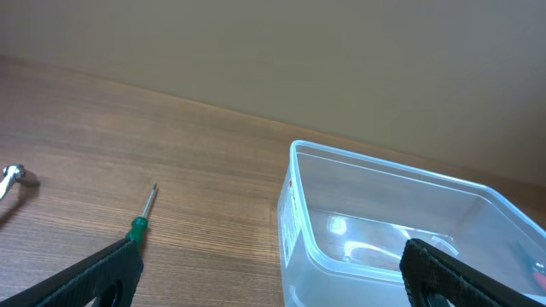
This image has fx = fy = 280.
The screwdriver near (139,225) vs. the container near (361,201) — which is nearer the gripper? the screwdriver
